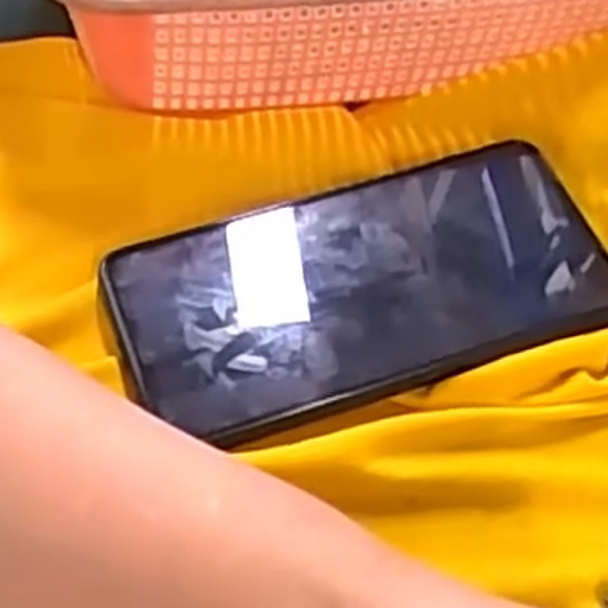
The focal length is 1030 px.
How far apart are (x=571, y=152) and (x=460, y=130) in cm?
4.5

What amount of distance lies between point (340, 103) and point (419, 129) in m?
0.033

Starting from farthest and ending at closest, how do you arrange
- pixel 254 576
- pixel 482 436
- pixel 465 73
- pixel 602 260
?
pixel 465 73 → pixel 602 260 → pixel 482 436 → pixel 254 576

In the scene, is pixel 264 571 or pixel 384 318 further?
pixel 384 318

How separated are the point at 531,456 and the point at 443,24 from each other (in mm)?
154

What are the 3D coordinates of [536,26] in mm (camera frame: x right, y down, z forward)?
(84, -101, 385)

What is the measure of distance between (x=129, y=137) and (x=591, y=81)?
168 mm

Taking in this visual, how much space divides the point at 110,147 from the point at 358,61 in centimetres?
9.7

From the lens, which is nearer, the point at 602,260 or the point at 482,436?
the point at 482,436

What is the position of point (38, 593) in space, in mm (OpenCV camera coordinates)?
(-57, 62, 218)

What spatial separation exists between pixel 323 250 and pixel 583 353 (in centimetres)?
8.9

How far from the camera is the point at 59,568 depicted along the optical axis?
8.51 inches

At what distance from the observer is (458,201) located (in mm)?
360

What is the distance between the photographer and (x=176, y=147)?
1.265 ft

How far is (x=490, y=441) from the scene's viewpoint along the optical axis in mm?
326

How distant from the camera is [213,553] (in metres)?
0.209

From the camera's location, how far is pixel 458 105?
1.311 feet

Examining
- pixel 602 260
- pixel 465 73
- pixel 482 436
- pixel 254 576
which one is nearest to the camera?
pixel 254 576

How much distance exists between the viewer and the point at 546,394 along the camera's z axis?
33.5 centimetres

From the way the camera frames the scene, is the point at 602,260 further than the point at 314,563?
Yes

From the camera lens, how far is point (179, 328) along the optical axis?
0.327 m

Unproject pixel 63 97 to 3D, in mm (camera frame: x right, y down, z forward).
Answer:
(-94, -81, 393)

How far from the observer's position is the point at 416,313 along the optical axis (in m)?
0.339
